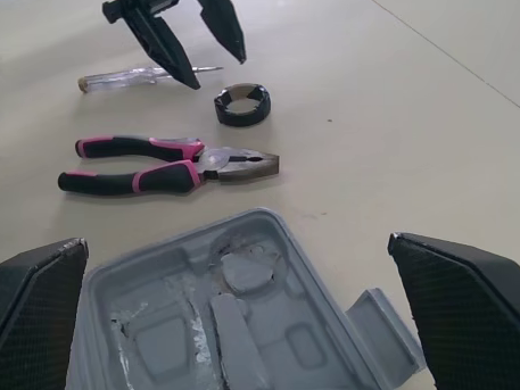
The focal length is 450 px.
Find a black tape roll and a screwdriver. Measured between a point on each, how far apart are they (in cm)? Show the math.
Black tape roll: pixel (240, 91), depth ~ 36.1 cm
Screwdriver: pixel (137, 76), depth ~ 40.7 cm
Gap in the image plane ~ 9.3 cm
Depth gap = 40.7 - 36.1 = 4.6 cm
Straight-line distance = sqrt(gap in the image plane**2 + depth gap**2) = sqrt(9.3**2 + 4.6**2) = 10.4 cm
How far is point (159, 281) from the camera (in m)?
0.260
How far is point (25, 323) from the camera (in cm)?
6.7
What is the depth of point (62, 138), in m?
0.380
